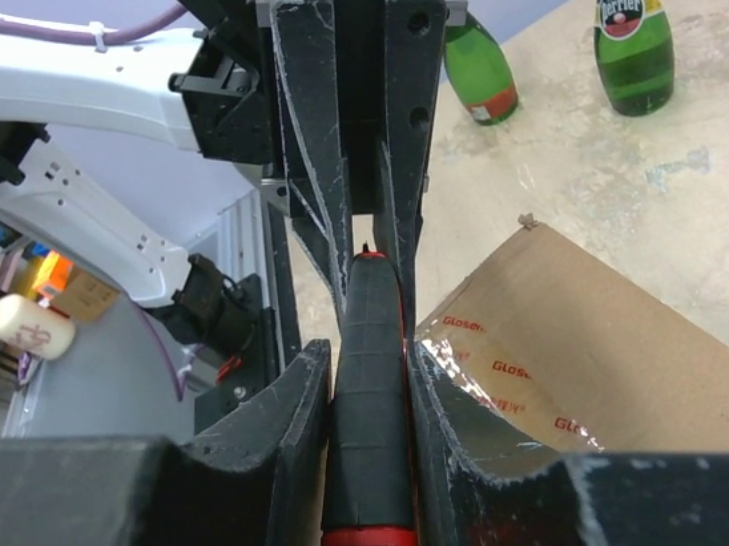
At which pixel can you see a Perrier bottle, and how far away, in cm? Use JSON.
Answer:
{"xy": [632, 41], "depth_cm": 47.4}

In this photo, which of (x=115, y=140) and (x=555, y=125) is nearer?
(x=555, y=125)

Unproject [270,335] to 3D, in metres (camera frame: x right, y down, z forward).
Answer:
(-0.119, 0.080, 0.666)

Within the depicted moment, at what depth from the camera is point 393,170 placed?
7.71 inches

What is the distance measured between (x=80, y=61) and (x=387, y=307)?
28.8cm

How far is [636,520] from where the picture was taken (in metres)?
0.031

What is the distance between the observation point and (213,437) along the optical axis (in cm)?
7.9

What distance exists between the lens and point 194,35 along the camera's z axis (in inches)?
12.91

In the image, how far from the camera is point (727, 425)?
0.655 feet

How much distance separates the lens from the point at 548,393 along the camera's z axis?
24.4 centimetres

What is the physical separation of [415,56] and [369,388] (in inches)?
5.02

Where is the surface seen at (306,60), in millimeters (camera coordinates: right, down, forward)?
(-20, -75, 187)

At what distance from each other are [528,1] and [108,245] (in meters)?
0.627

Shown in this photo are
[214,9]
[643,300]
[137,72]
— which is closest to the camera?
[643,300]

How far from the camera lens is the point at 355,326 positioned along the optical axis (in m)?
0.139

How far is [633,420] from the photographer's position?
0.218 metres

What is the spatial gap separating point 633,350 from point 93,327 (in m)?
0.926

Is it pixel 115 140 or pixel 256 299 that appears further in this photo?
pixel 115 140
